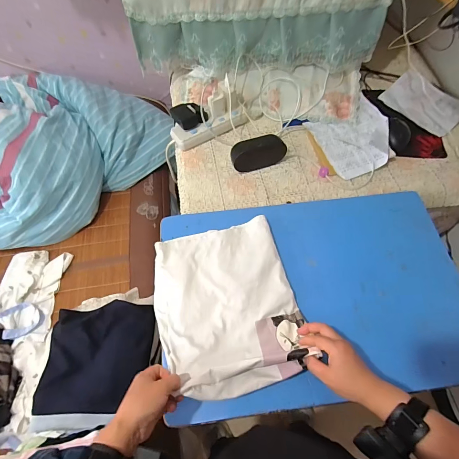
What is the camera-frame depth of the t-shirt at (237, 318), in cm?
54.1
